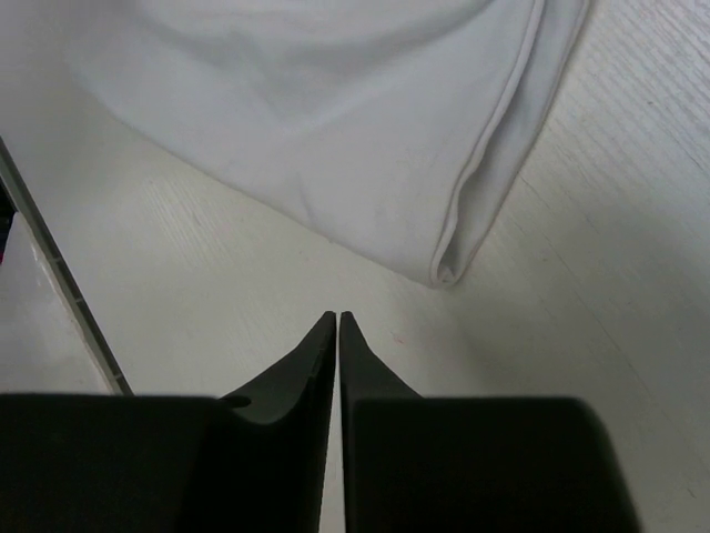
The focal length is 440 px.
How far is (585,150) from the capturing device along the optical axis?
0.16 m

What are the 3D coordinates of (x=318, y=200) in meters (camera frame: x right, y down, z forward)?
(-0.020, -0.039, 0.236)

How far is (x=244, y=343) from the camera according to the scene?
0.987 feet

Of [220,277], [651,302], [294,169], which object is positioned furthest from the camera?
[220,277]

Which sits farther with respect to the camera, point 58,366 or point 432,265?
point 58,366

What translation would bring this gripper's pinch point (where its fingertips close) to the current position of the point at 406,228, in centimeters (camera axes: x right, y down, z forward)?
(3.0, -3.7, 4.9)

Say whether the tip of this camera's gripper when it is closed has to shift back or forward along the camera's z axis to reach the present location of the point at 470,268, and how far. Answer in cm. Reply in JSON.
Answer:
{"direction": "forward", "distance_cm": 4.8}

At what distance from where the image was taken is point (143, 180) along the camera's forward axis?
0.33 metres

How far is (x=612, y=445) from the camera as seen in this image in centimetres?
17.8

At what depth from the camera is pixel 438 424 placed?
1.27 inches

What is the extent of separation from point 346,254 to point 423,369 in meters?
0.07

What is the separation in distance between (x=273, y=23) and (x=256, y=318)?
174 millimetres

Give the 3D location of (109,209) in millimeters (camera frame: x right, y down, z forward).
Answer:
(-211, -55, 370)

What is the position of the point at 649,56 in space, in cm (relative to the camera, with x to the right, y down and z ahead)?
(10.0, -7.3, 14.5)

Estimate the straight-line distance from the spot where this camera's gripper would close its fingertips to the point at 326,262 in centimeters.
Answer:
9.8

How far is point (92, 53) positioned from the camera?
1.100ft

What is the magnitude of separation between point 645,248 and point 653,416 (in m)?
0.07

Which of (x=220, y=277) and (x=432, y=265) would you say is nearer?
(x=432, y=265)

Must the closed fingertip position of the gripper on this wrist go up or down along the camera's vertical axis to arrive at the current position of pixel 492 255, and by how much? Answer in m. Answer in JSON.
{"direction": "up", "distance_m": 0.024}

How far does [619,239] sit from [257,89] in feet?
0.65

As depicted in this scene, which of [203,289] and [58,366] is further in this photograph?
[58,366]

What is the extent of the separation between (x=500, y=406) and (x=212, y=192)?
0.28 metres

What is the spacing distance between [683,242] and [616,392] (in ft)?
0.21

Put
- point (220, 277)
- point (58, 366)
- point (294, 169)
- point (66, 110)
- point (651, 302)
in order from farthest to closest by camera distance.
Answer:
point (58, 366), point (66, 110), point (220, 277), point (294, 169), point (651, 302)

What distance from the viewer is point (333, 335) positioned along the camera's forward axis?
0.12m

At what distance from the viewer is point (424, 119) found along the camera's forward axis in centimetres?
19.3

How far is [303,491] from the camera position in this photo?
6.5 centimetres
